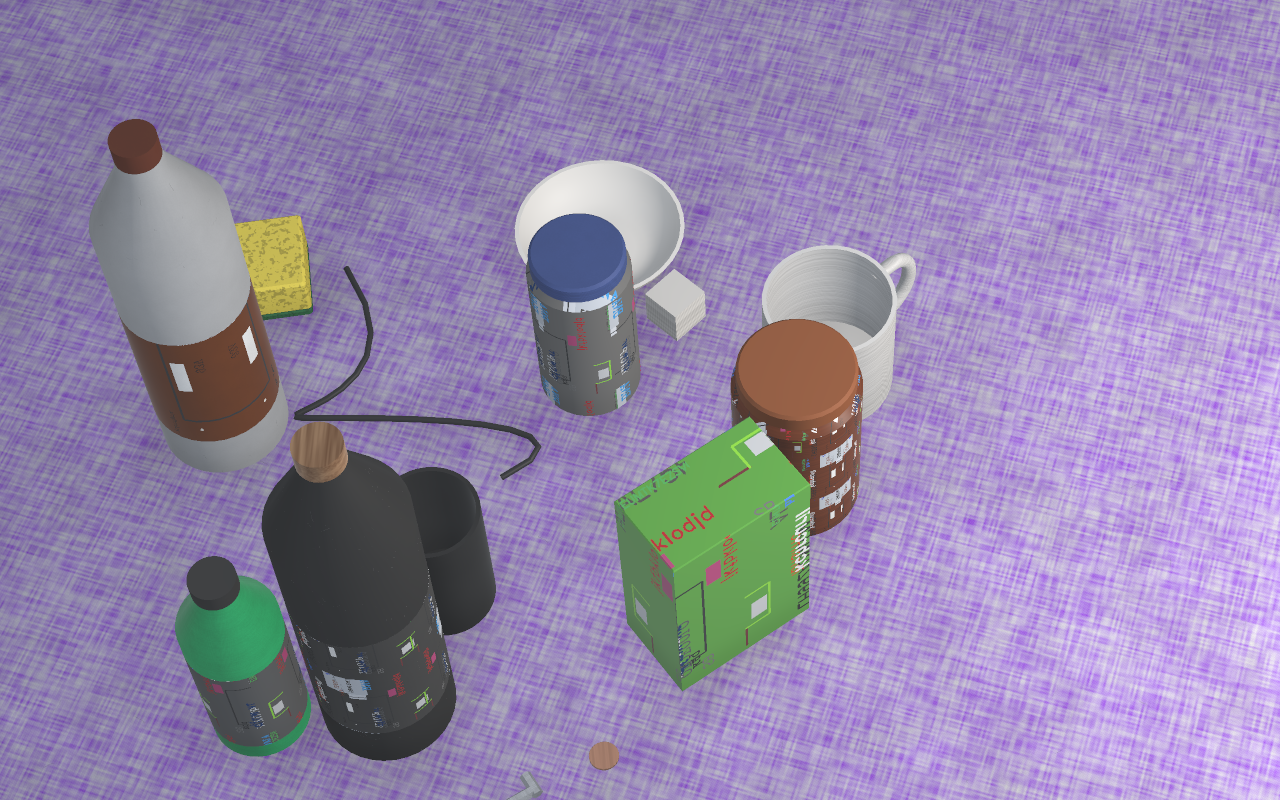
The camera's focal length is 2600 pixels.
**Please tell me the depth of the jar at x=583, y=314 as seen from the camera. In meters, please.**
1.70 meters

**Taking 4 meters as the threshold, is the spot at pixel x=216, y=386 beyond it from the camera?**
No

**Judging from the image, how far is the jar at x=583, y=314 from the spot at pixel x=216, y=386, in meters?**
0.25 meters

